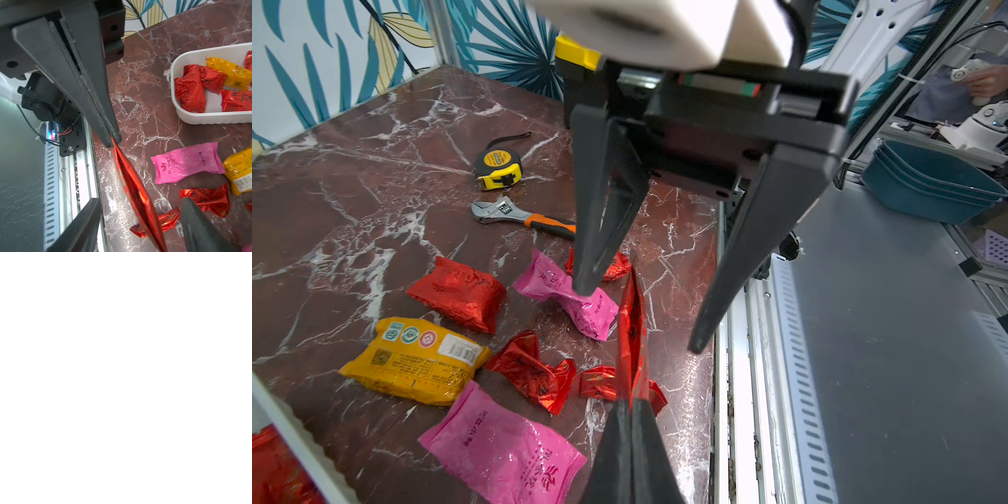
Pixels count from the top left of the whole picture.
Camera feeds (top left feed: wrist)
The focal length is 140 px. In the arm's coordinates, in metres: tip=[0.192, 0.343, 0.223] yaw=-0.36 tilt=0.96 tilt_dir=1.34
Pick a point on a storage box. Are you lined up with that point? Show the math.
Storage box: at (236, 118)
Where the gripper would land if lowered vertically: (140, 204)
Offset right in the image: about 0.158 m
Offset up in the image: about 0.139 m
Image right, in the arm's axes = (cos(yaw), sin(yaw)) = (cos(-0.36), sin(-0.36)) = (0.936, -0.352)
Image up, in the arm's axes = (-sin(yaw), cos(yaw)) = (0.352, 0.936)
Move = offset right * image right + offset up * image up = 0.158 * (0.936, -0.352) + 0.139 * (0.352, 0.936) = (0.197, 0.074) m
Target = tip + move = (0.192, 0.343) + (0.197, 0.074) = (0.389, 0.417) m
Distance to move = sqrt(0.197^2 + 0.074^2) = 0.210 m
Lined up (within 0.02 m)? 0.210 >= 0.02, so no
